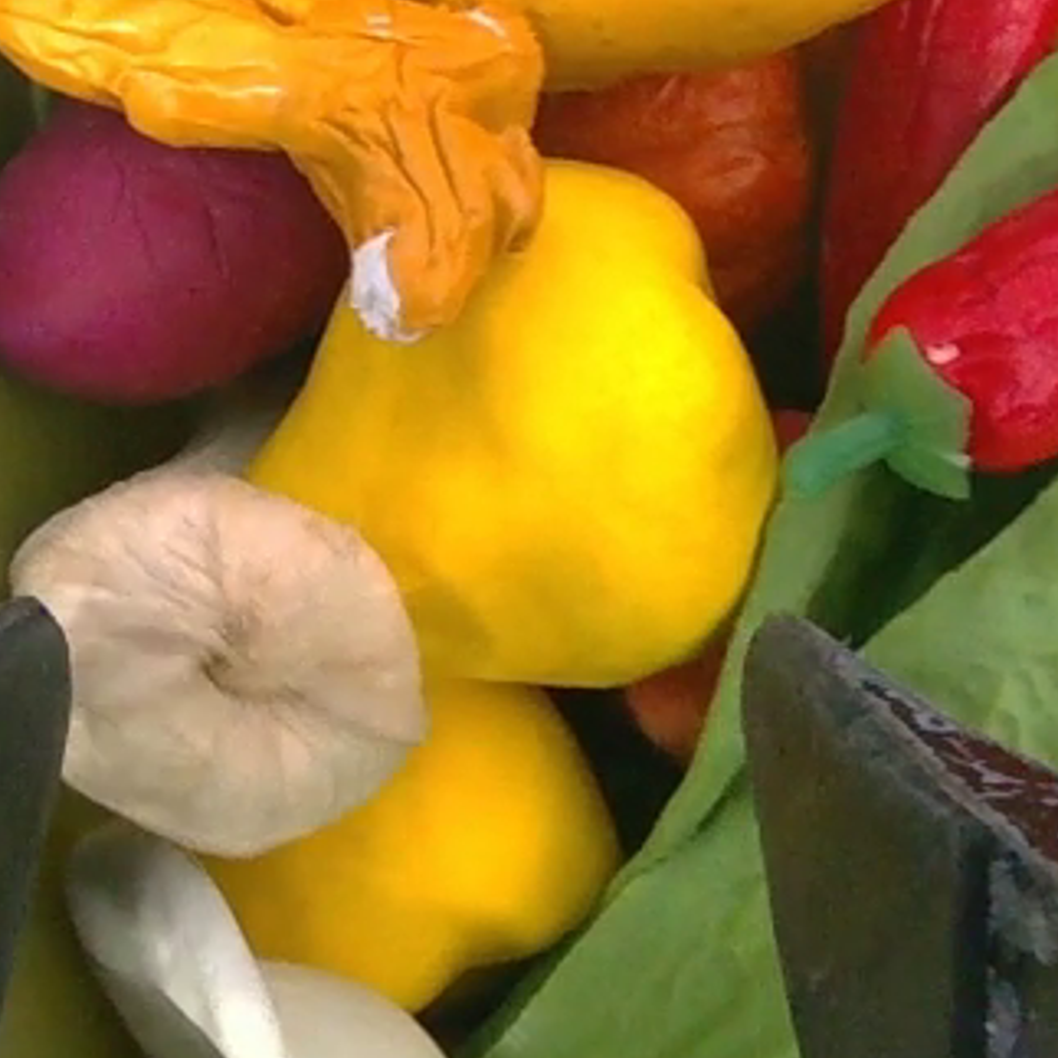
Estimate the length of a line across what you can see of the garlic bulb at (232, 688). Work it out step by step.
Real size ≈ 4.8 cm
Endpoints: (146, 472), (292, 837)
Size in the image = √((292 - 146)² + (837 - 472)²) = 393 px
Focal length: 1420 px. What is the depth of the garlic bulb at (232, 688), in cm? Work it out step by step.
Distance = focal length · real size / size in the image = 1420 · 4.8 / 393 = 17.3 cm
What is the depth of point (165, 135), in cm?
17.4
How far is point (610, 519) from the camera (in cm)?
17.7
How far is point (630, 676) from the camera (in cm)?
19.0
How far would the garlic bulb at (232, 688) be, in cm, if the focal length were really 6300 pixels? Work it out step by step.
Distance = focal length · real size / size in the image = 6300 · 4.8 / 393 = 76.9 cm
